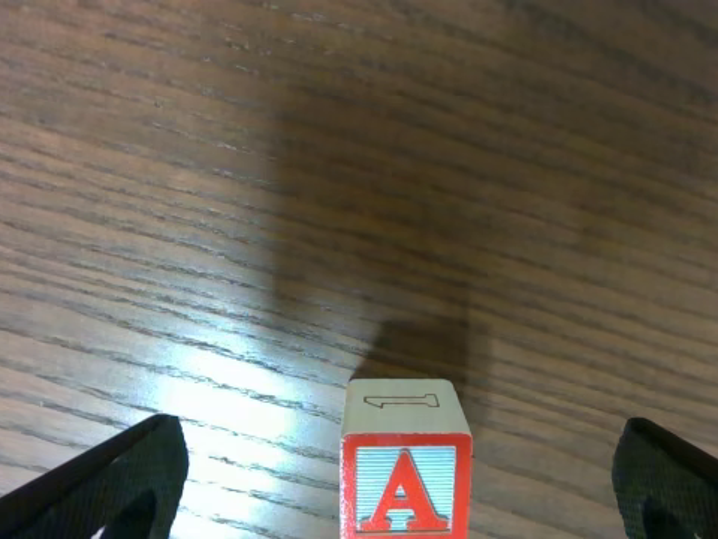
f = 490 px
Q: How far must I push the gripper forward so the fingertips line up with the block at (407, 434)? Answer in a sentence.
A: Measured along the approach axis, the fingertips are short of the block at (407, 434) by 1.0 centimetres.
